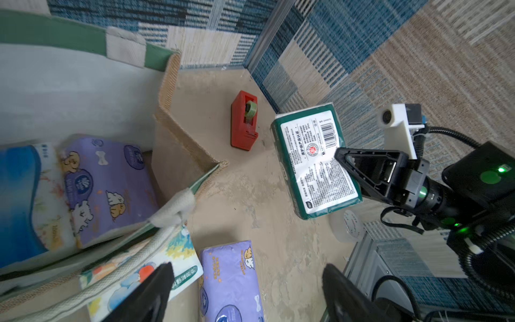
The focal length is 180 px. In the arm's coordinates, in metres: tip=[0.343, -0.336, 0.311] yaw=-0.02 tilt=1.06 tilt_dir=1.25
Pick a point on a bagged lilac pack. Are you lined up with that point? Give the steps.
Bagged lilac pack: pixel (105, 181)
Where the gripper would land if it went straight down: (177, 263)
Offset right in the image ≈ -0.116 m
Offset up in the image ≈ 0.090 m
Image right, in the arm's axes = (cos(yaw), sin(yaw)) = (cos(-0.02), sin(-0.02)) = (1.000, -0.020)
Image up, in the arm's axes = (-sin(yaw), cos(yaw)) = (0.020, 1.000)
Move = offset right × image right + offset up × image up = -0.116 × (1.000, -0.020) + 0.090 × (0.020, 1.000) = (-0.114, 0.092) m
Target = tip + move = (0.343, -0.336) + (-0.114, 0.092) = (0.229, -0.244) m
Length of the move = √((-0.114)² + 0.092²) = 0.146 m
Lined up (within 0.02 m)? 0.146 ≥ 0.02, so no
